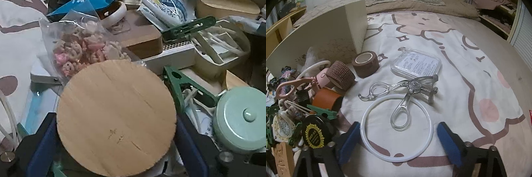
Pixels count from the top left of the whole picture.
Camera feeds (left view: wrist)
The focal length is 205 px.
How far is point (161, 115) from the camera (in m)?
0.10
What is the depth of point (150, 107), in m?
0.11
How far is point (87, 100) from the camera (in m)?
0.11
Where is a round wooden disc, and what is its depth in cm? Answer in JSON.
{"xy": [116, 119], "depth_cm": 10.3}
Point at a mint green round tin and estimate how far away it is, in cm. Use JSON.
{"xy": [245, 124], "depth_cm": 10.8}
